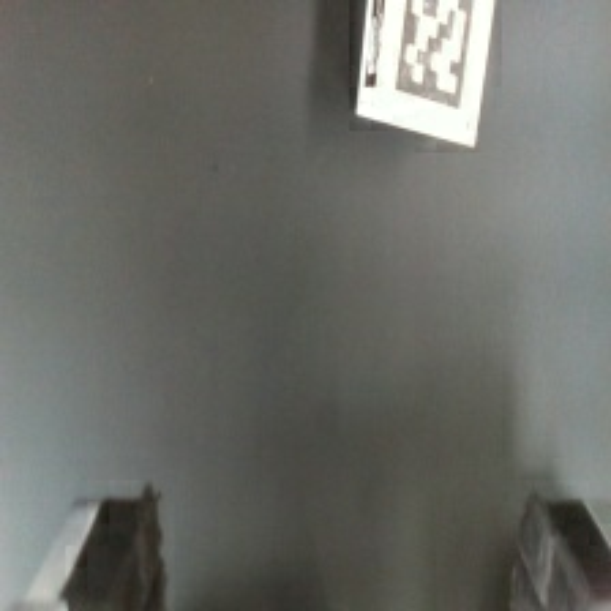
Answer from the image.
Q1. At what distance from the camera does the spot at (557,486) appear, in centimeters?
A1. Close to 18.1 centimeters.

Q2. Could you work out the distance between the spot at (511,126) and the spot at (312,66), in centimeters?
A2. Around 7.4 centimeters, point to point.

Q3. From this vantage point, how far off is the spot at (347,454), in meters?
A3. Approximately 0.173 meters.

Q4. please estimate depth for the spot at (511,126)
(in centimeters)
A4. I'd estimate 15.8 centimeters.

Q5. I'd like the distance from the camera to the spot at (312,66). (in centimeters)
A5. Depth: 15.1 centimeters.

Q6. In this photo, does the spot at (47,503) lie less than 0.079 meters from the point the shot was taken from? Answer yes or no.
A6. no

